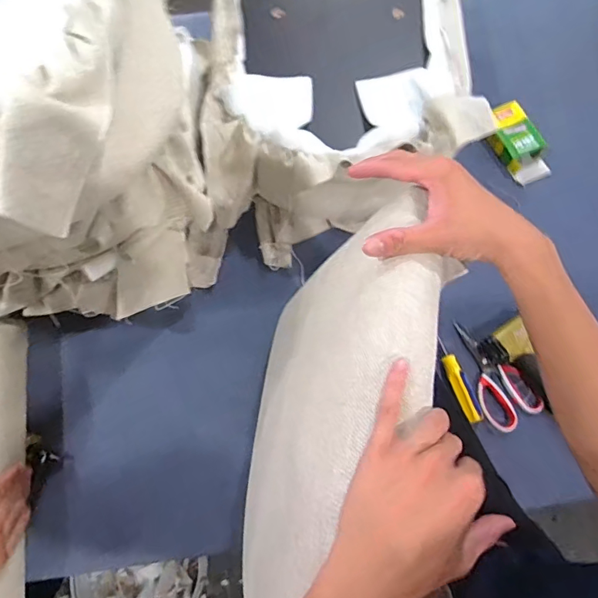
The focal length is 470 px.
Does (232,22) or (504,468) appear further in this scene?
(232,22)

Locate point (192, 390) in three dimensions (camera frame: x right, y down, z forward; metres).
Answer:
(-0.177, 0.153, 0.777)

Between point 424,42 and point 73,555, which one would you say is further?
point 424,42

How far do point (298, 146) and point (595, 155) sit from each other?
0.58 meters

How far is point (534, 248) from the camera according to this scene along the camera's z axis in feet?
1.21

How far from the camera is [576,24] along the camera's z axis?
97.1 cm

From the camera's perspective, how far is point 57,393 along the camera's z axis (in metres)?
0.77

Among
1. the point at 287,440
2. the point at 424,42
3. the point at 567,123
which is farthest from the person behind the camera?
the point at 567,123

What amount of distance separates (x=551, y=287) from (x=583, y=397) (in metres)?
0.10

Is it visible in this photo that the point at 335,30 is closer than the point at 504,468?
No

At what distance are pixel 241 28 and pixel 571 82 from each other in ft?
2.19

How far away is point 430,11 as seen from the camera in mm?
847

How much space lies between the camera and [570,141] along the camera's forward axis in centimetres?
89.3

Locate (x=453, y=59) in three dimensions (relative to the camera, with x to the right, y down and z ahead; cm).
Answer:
(26.9, -41.7, 81.0)

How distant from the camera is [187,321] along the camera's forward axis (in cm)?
80.6

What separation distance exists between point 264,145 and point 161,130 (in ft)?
0.74

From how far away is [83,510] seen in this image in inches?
28.98

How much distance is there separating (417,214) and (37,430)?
2.234 ft

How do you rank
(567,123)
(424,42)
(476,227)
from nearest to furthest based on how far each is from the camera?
(476,227), (424,42), (567,123)

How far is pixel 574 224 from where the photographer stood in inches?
34.26

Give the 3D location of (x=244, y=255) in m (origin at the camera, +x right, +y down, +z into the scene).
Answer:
(-0.101, -0.081, 0.859)

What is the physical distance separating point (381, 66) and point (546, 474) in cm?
73.6

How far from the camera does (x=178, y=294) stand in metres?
0.78
